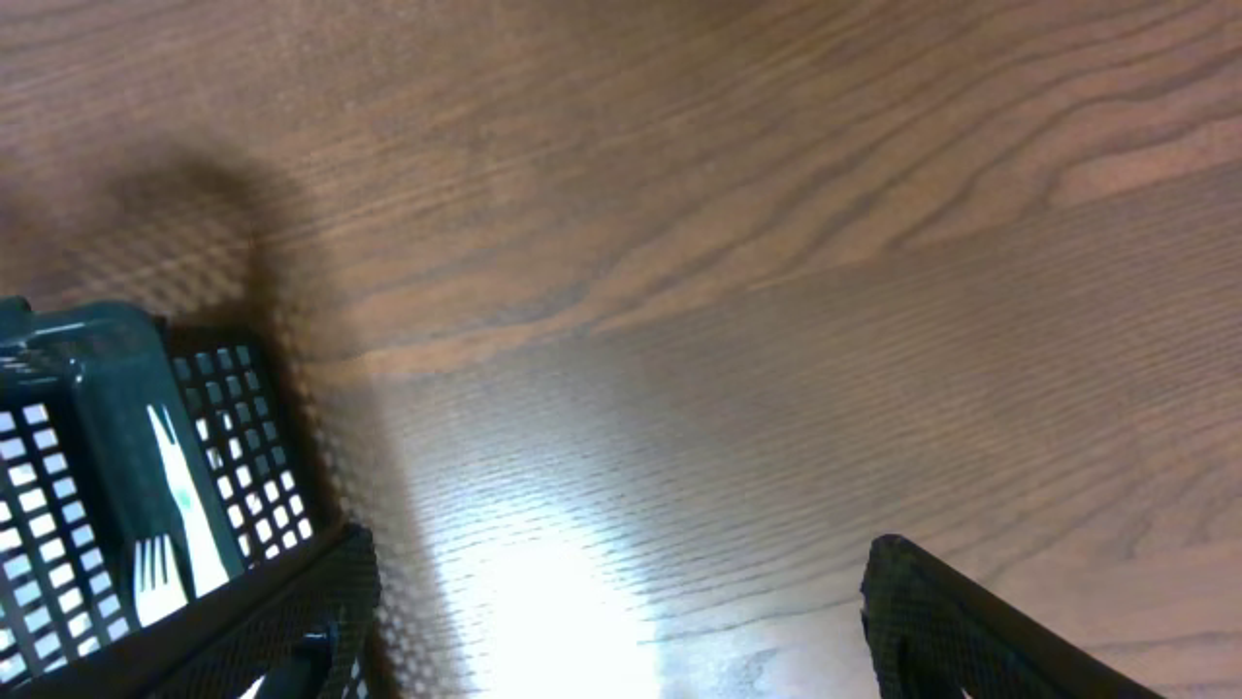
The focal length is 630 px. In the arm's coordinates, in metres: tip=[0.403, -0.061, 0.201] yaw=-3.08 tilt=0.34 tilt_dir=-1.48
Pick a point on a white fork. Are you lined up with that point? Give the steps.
White fork: pixel (158, 579)
Spot straight below the gripper: (622, 380)
Offset right in the picture: about -0.233 m
Offset up in the picture: about -0.101 m
Picture right, in the arm's axes = (cos(yaw), sin(yaw)) = (cos(-3.08), sin(-3.08)) = (-0.998, -0.062)
Picture up, in the arm's axes = (-sin(yaw), cos(yaw)) = (0.062, -0.998)
Move = offset right * picture right + offset up * picture up = -0.233 * (-0.998, -0.062) + (-0.101) * (0.062, -0.998) = (0.226, 0.115) m
Goal = tip + move = (0.403, -0.061) + (0.226, 0.115) = (0.629, 0.054) m
Distance to move = sqrt(0.226^2 + 0.115^2) = 0.254 m
Lined up (within 0.02 m)? 0.254 >= 0.02, so no
